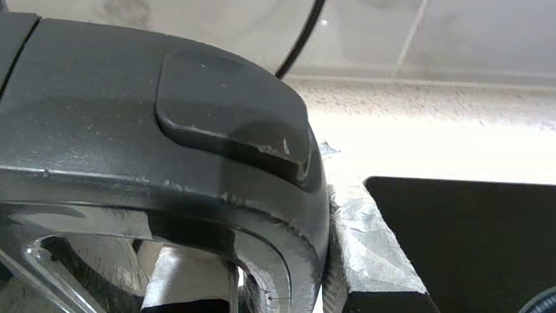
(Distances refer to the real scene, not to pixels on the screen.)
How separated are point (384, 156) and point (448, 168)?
54 millimetres

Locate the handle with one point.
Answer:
(145,133)

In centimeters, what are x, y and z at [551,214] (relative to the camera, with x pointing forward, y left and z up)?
(35.1, -21.7, -4.7)

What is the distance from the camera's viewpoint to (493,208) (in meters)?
0.352

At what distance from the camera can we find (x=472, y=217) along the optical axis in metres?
0.345

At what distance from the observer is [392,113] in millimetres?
418

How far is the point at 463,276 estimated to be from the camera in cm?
31.1

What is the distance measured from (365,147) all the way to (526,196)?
0.441 ft

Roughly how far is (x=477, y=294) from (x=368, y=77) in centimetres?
23.3

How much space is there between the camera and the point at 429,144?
396mm

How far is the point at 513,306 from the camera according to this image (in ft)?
0.986

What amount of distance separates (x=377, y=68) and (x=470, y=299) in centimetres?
23.5

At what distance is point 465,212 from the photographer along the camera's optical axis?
0.348 meters

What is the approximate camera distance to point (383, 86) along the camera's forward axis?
0.441 m

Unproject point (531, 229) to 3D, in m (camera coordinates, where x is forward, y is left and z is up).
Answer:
(0.341, -0.197, -0.058)
